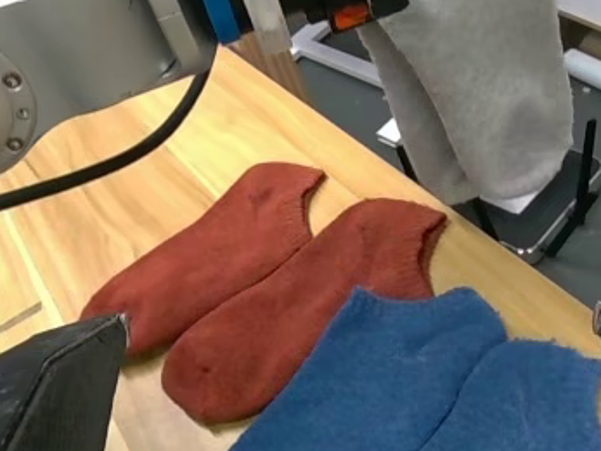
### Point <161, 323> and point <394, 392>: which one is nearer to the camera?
point <394, 392>

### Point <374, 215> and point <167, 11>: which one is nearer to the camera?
point <167, 11>

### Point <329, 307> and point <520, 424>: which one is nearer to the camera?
point <520, 424>

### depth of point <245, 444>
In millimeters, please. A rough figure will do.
346 mm

